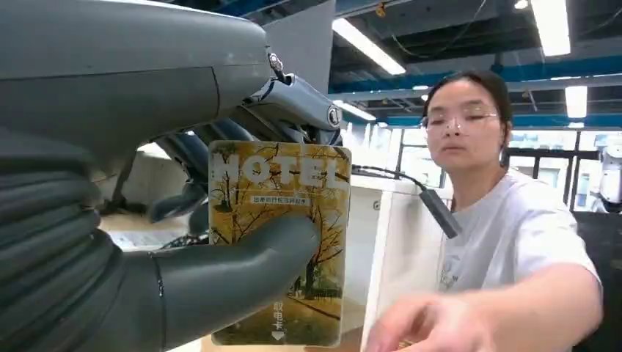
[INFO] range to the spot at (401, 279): 0.410m
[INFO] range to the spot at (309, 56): 0.489m
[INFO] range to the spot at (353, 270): 0.642m
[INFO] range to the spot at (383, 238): 0.384m
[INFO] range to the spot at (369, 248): 0.616m
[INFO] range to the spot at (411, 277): 0.424m
